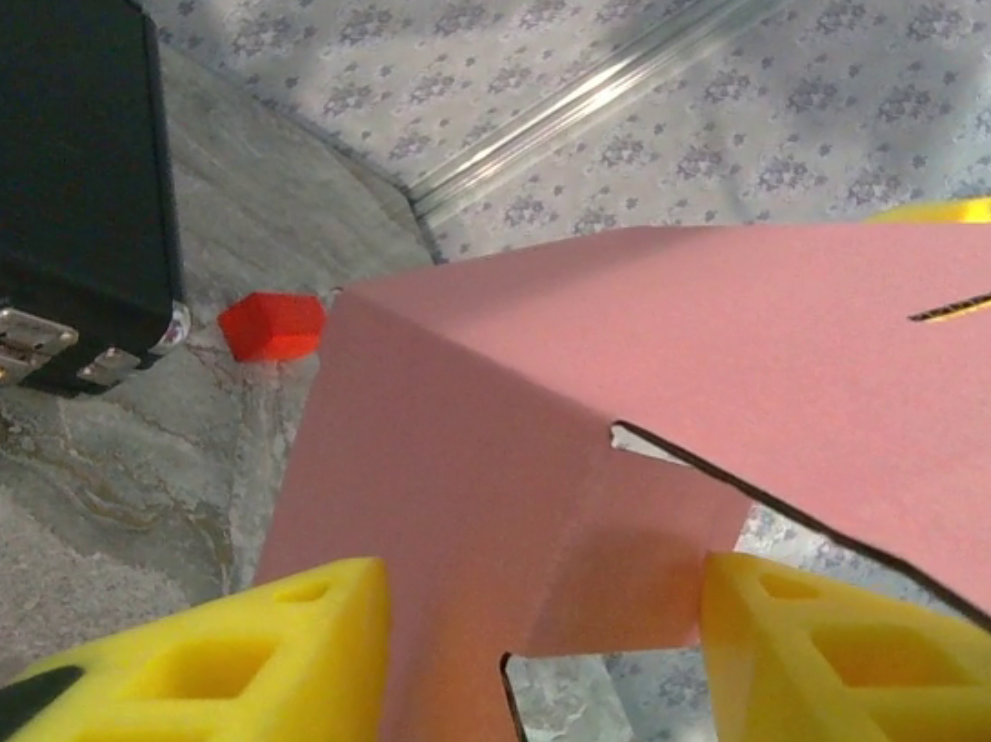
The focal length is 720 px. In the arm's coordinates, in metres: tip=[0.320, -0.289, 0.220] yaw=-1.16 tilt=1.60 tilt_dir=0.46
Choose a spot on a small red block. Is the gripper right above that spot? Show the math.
Small red block: at (273, 326)
Where the gripper would land: (514, 607)
Offset right in the picture ≈ -0.010 m
Offset up in the picture ≈ 0.287 m
Picture right, in the arm's axes = (cos(yaw), sin(yaw)) = (cos(-1.16), sin(-1.16)) = (0.399, -0.917)
Picture up, in the arm's axes = (-sin(yaw), cos(yaw)) = (0.917, 0.399)
Move = offset right × picture right + offset up × picture up = -0.010 × (0.399, -0.917) + 0.287 × (0.917, 0.399) = (0.259, 0.124) m
Goal = tip + move = (0.320, -0.289) + (0.259, 0.124) = (0.579, -0.165) m
Distance to move = √(0.259² + 0.124²) = 0.287 m
Lined up (within 0.02 m)? 0.287 ≥ 0.02, so no
